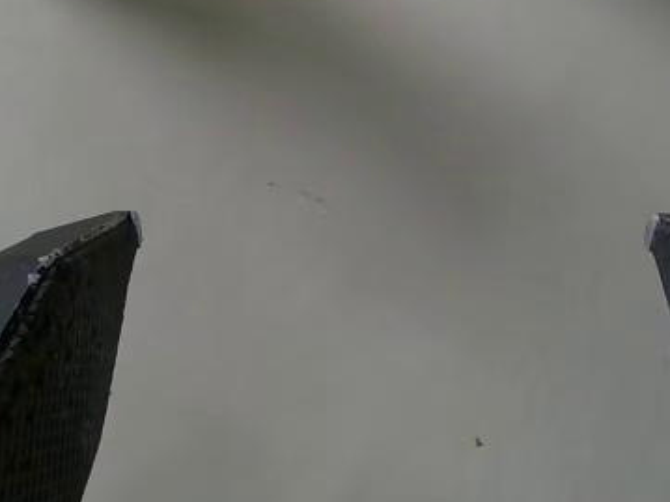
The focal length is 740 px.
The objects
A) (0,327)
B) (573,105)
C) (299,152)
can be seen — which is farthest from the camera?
(573,105)

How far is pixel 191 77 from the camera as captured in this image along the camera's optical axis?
0.587 ft

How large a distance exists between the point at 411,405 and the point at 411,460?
0.038 feet

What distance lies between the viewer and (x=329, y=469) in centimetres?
14.5

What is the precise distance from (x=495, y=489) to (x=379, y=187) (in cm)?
7.4

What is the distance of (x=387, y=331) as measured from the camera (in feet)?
0.545

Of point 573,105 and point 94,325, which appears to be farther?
point 573,105

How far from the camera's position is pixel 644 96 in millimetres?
252

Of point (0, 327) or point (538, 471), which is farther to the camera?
point (538, 471)

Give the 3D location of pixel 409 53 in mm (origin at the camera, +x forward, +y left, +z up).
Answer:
(215, -22, 59)

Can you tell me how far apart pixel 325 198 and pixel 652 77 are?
0.493 ft

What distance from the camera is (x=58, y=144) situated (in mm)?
156

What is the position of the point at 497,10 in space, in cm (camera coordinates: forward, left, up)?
(24.3, -5.5, 8.1)

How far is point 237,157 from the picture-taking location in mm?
173

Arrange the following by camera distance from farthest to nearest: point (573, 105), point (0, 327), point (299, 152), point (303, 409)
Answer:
point (573, 105) > point (299, 152) > point (303, 409) > point (0, 327)

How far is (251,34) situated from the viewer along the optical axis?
0.635 feet

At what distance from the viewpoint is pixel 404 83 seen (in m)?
0.207

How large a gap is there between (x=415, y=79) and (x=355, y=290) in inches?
2.90

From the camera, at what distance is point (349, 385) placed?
0.512 ft

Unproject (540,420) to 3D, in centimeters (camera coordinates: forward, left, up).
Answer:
(17.0, -4.6, -3.8)

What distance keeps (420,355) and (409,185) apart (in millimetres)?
46

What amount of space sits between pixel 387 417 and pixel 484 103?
10.4 centimetres

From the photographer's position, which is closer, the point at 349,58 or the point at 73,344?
the point at 73,344
